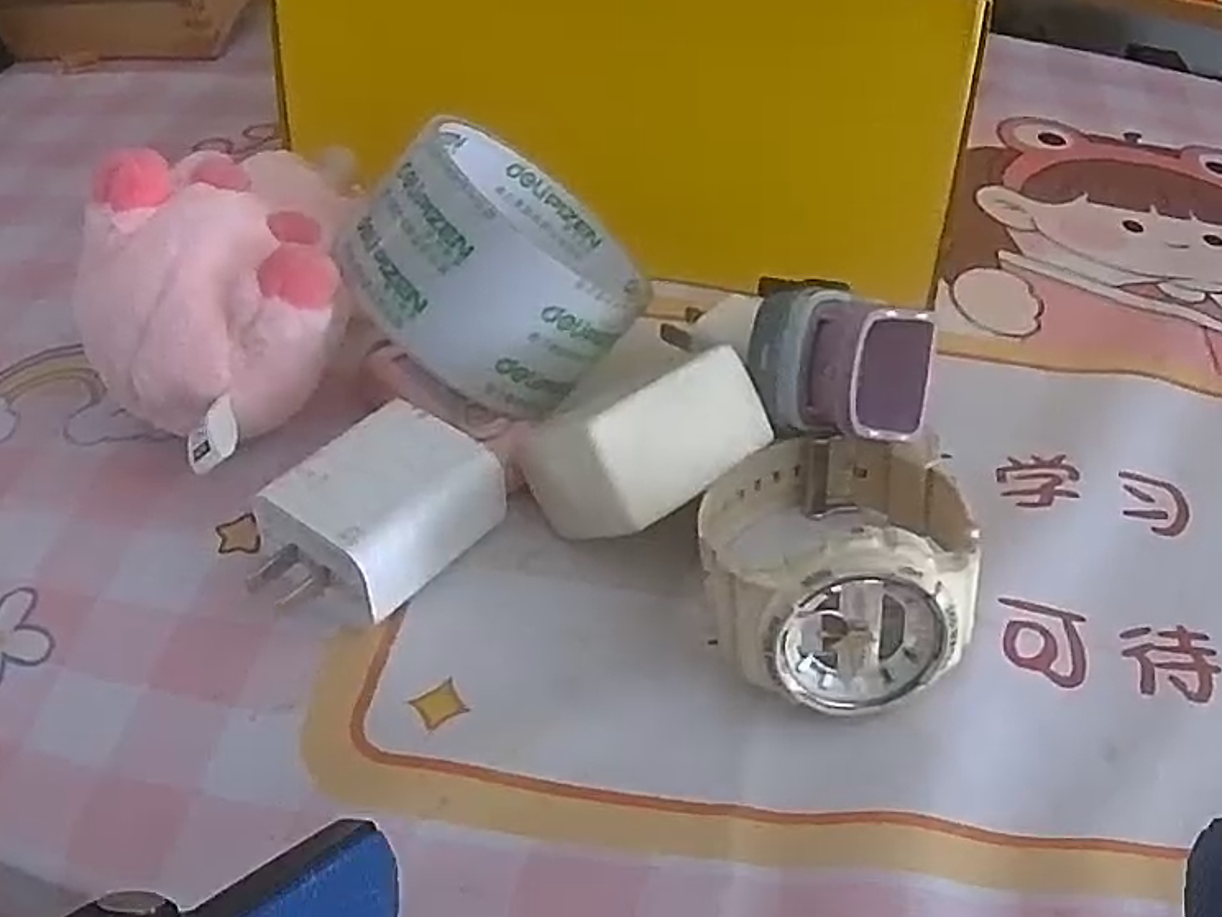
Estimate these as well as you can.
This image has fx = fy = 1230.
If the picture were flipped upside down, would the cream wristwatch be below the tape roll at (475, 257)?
No.
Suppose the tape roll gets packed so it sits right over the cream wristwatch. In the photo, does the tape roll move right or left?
Right.
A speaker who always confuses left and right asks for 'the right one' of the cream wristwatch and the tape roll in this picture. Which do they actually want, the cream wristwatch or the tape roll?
The tape roll.
